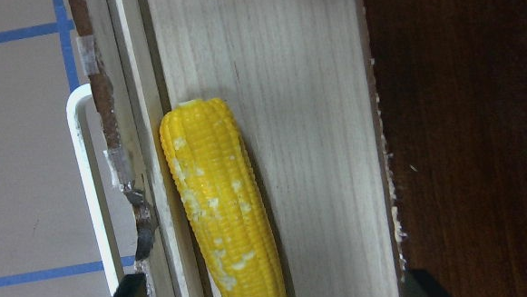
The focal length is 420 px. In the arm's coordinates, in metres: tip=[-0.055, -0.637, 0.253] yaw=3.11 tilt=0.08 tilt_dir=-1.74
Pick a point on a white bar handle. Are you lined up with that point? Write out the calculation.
White bar handle: at (80, 95)
Where the gripper would land: (258, 215)
Gap right in the picture: about -0.110 m
Gap up in the picture: about 0.077 m
Picture right, in the arm's axes = (cos(yaw), sin(yaw)) = (cos(3.11), sin(3.11)) = (-1.000, 0.032)
Picture up, in the arm's axes = (-sin(yaw), cos(yaw)) = (-0.032, -1.000)
Move = gap right * picture right + gap up * picture up = -0.110 * (-1.000, 0.032) + 0.077 * (-0.032, -1.000) = (0.108, -0.081) m
Target = tip + move = (-0.055, -0.637) + (0.108, -0.081) = (0.053, -0.718) m
Length of the move = sqrt(0.108^2 + (-0.081)^2) = 0.135 m
Lined up (within 0.02 m)? 0.135 >= 0.02, so no
